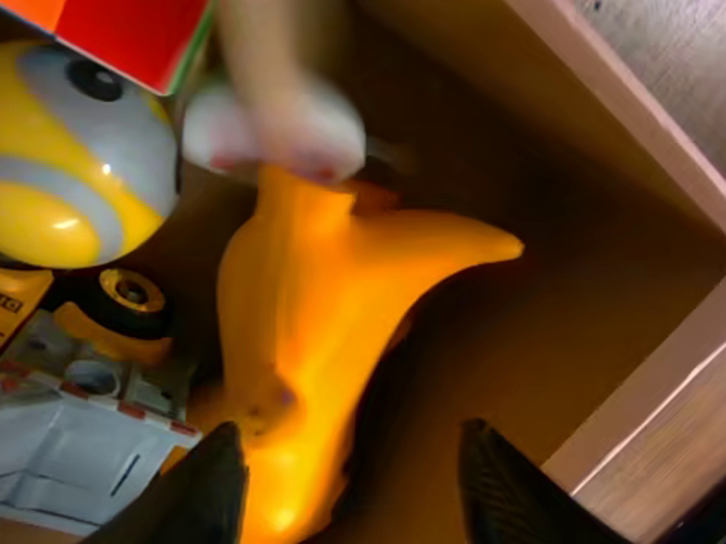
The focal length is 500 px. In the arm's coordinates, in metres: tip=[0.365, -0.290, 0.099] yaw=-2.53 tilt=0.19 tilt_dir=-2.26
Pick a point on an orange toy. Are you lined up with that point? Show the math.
Orange toy: pixel (330, 271)
Going straight down, the gripper lands at: (325, 334)
Gap right in the image: about 0.001 m
Gap up in the image: about 0.017 m
Image right, in the arm's axes = (cos(yaw), sin(yaw)) = (cos(-2.53), sin(-2.53)) = (-0.819, -0.574)
Image up, in the arm's axes = (-sin(yaw), cos(yaw)) = (0.574, -0.819)
Move = gap right * image right + gap up * image up = 0.001 * (-0.819, -0.574) + 0.017 * (0.574, -0.819) = (0.009, -0.014) m
Target = tip + move = (0.365, -0.290) + (0.009, -0.014) = (0.374, -0.304) m
Distance to move = sqrt(0.009^2 + (-0.014)^2) = 0.017 m
Lined up (within 0.02 m)? 0.017 < 0.02, so yes
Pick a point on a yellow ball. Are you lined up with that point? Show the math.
Yellow ball: pixel (49, 143)
Going straight down, the gripper lands at: (325, 334)
Gap right in the image: about -0.060 m
Gap up in the image: about 0.052 m
Image right, in the arm's axes = (cos(yaw), sin(yaw)) = (cos(-2.53), sin(-2.53)) = (-0.819, -0.574)
Image up, in the arm's axes = (-sin(yaw), cos(yaw)) = (0.574, -0.819)
Move = gap right * image right + gap up * image up = -0.060 * (-0.819, -0.574) + 0.052 * (0.574, -0.819) = (0.079, -0.008) m
Target = tip + move = (0.365, -0.290) + (0.079, -0.008) = (0.444, -0.298) m
Distance to move = sqrt(0.079^2 + (-0.008)^2) = 0.079 m
Lined up (within 0.02 m)? 0.079 >= 0.02, so no
